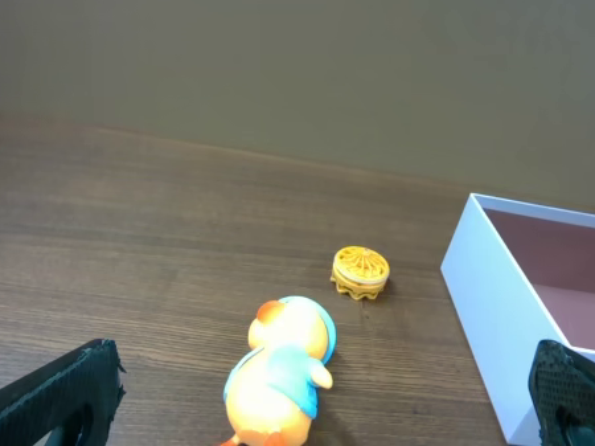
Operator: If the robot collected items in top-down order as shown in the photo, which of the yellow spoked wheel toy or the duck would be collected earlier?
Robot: the yellow spoked wheel toy
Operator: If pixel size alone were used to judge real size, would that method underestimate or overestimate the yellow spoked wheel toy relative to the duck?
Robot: underestimate
